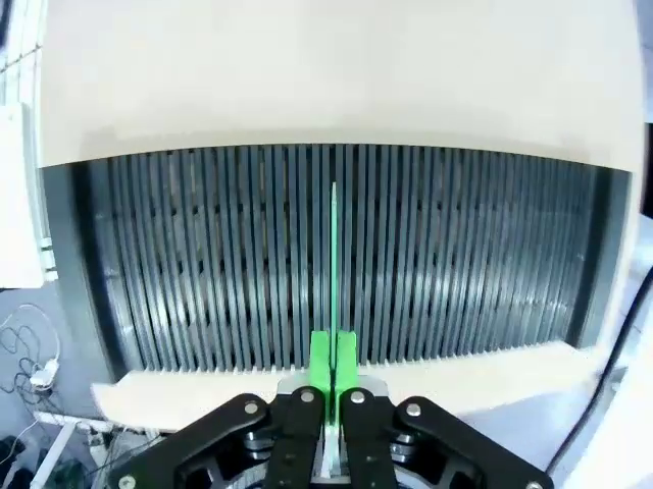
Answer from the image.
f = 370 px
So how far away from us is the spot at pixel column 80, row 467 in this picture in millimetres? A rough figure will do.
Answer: About 1450 mm
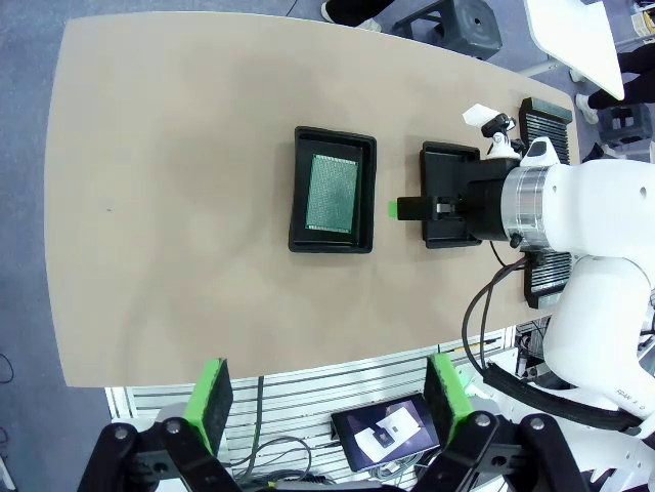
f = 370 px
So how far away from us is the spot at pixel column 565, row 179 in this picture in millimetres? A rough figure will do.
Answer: About 281 mm
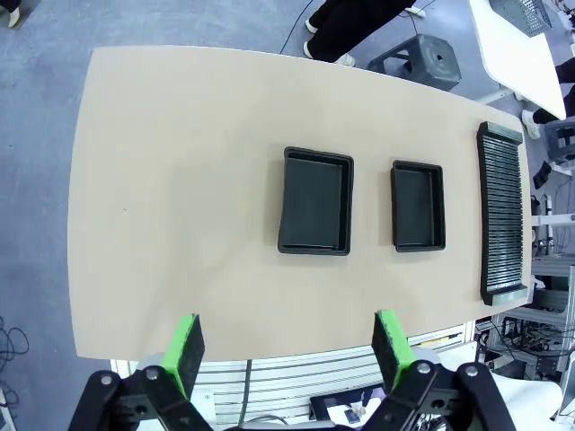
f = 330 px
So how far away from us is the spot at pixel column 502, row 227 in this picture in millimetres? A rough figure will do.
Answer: About 738 mm
